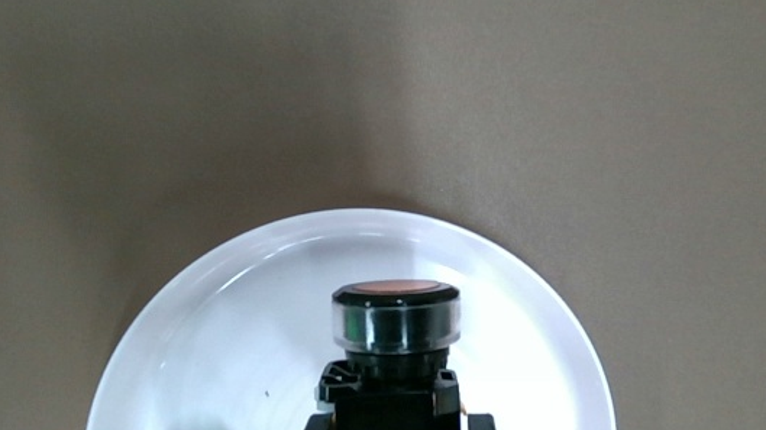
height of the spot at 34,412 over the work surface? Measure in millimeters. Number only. 0
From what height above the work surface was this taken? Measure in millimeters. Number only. 205
